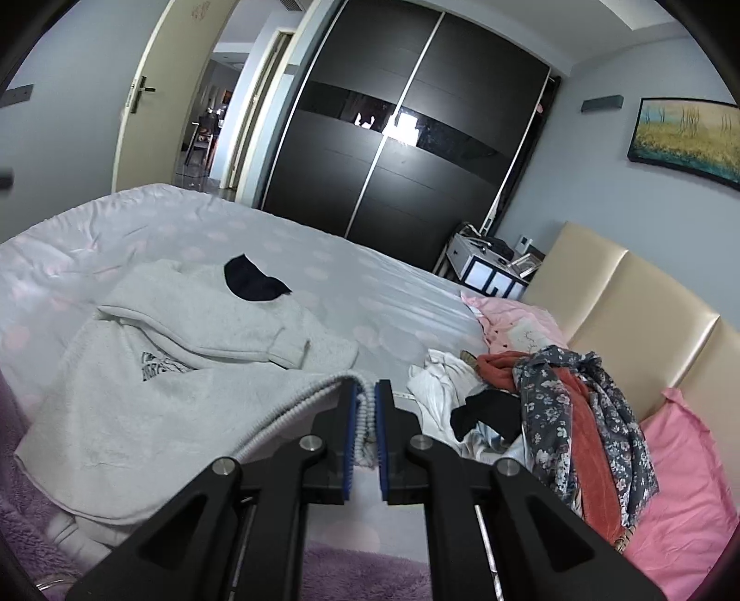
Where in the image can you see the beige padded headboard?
(648, 315)

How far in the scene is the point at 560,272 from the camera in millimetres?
1038

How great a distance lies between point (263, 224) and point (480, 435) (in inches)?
38.92

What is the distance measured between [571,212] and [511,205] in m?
0.743

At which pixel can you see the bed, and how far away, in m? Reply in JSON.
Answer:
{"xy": [384, 287], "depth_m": 0.918}

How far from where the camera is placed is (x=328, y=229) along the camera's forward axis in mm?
2076

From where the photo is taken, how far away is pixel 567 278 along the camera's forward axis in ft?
3.217

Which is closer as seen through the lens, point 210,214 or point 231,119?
point 210,214

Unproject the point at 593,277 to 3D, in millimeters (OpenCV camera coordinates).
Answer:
(871, -134, 823)

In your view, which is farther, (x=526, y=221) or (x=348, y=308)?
(x=526, y=221)

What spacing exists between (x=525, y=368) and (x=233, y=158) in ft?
11.576

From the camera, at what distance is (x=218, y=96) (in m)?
3.080

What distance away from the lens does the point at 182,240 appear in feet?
2.261

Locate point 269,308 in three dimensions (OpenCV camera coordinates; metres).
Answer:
(-0.196, -0.008, 0.560)

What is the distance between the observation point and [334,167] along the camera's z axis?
1.855 m

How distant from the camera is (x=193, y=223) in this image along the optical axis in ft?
2.642

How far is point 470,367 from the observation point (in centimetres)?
59.5

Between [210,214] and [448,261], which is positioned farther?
[448,261]

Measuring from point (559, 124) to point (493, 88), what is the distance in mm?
542
